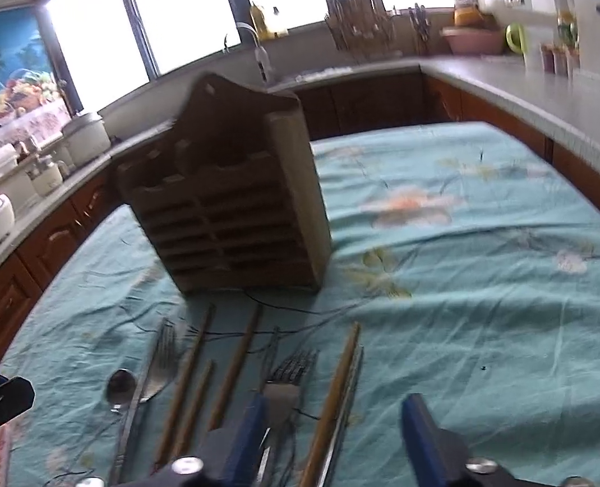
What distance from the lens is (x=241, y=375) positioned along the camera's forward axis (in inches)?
8.69

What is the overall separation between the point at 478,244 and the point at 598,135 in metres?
0.264

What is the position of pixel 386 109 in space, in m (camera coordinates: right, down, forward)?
(0.321, -0.542, 1.266)

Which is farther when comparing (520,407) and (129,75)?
(129,75)

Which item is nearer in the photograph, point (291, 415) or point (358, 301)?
point (291, 415)

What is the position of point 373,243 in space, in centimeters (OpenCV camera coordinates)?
(6.5, -0.1, 30.2)

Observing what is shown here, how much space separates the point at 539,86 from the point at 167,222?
0.767 meters

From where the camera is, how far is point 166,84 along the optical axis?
6.015ft

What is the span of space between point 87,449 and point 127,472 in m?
0.056

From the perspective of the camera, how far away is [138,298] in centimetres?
34.1

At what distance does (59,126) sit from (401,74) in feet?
6.976

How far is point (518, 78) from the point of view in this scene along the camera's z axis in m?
0.661

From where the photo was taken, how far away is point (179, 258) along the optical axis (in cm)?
29.2

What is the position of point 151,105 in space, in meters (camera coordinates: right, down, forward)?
(-0.922, -0.894, 1.906)

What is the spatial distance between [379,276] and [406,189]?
0.500 ft

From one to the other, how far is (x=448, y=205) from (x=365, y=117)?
3.570 feet

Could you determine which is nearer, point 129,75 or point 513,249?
point 513,249

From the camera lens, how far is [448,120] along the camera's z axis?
3.209 ft

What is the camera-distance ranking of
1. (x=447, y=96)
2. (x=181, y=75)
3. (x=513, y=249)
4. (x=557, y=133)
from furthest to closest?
(x=181, y=75) > (x=447, y=96) > (x=557, y=133) > (x=513, y=249)

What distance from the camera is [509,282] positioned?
219 mm

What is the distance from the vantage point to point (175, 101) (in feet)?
6.182

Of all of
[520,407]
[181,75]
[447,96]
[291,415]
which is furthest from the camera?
[181,75]

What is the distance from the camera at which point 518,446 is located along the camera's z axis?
123 millimetres
